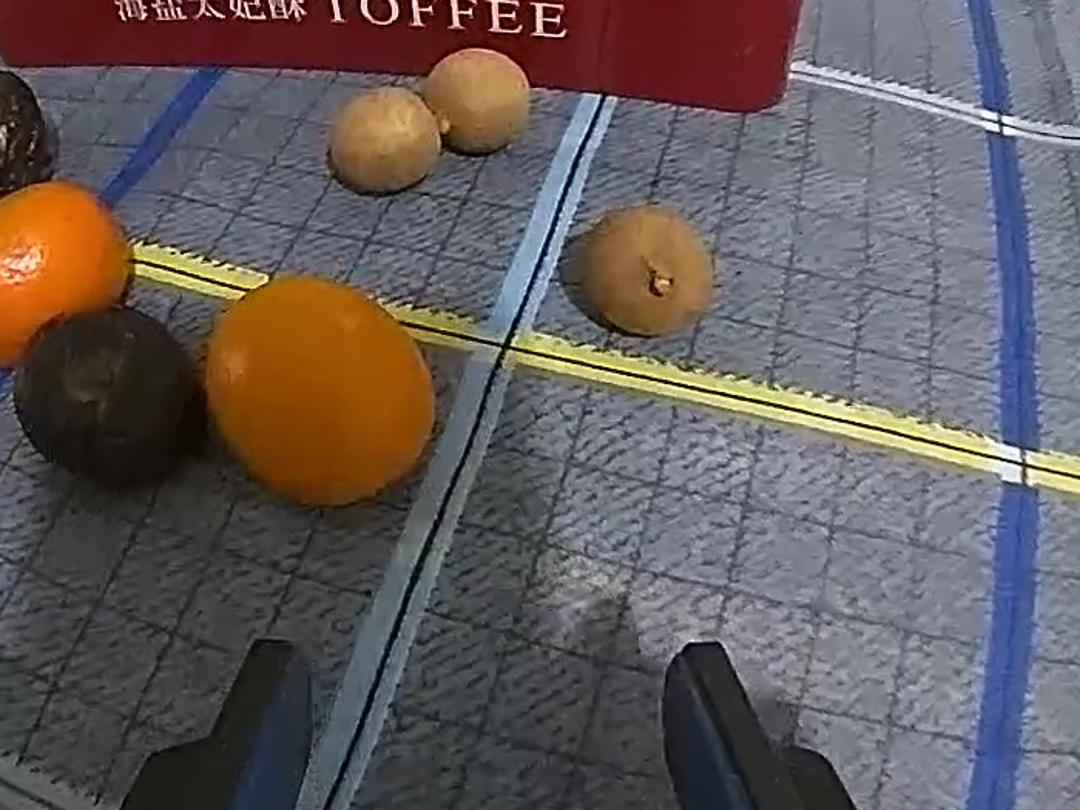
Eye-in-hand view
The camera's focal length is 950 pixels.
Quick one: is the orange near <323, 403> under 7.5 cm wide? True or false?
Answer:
True.
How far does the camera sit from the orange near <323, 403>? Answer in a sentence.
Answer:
Seen from the camera, the orange near <323, 403> lies at a depth of 149 mm.
